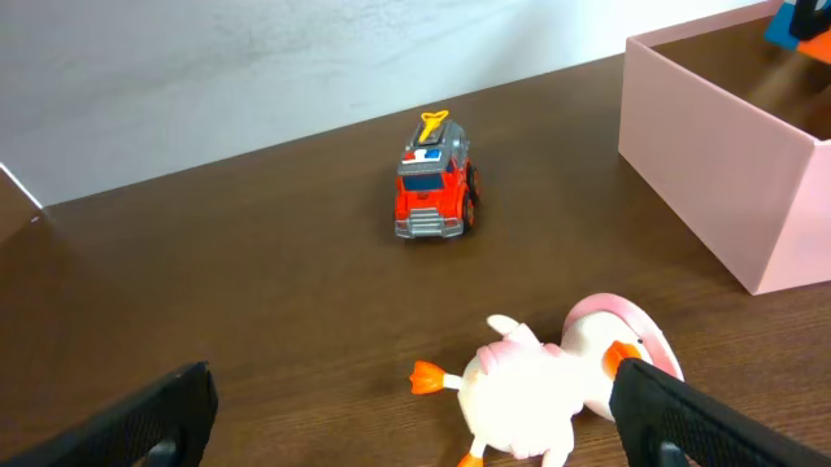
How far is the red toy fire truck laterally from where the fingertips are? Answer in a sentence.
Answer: Laterally, the red toy fire truck lies away from the gripper tips by 1.6 centimetres right.
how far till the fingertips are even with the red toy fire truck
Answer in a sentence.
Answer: Along the tool axis, the red toy fire truck sits beyond the tool tip by 23.3 centimetres.
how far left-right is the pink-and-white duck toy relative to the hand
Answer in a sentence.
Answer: The sideways correction needed to align the end effector with the pink-and-white duck toy is 5.2 centimetres right.
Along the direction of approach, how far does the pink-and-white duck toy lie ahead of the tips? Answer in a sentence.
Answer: The approach-axis offset between the TCP and the pink-and-white duck toy is 7.2 centimetres.
